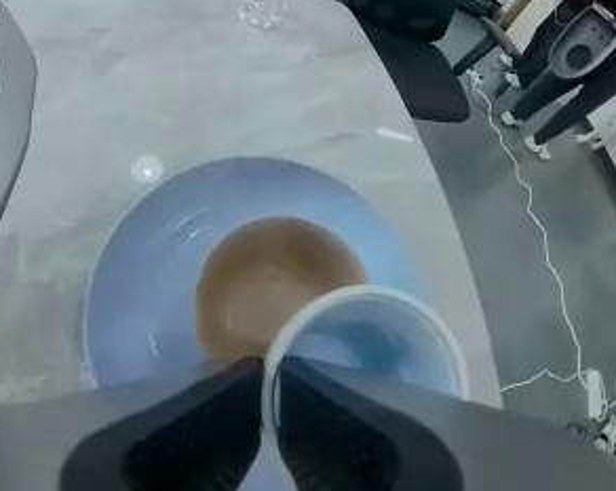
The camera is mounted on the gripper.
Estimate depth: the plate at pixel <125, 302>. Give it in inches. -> Roughly 7.9 inches.
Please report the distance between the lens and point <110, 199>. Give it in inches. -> About 9.2 inches.
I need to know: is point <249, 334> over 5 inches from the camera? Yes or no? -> yes
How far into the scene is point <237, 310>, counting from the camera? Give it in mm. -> Its depth is about 230 millimetres.
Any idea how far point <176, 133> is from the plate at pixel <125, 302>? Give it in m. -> My estimate is 0.167 metres.
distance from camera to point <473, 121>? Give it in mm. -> That's 1884 millimetres.
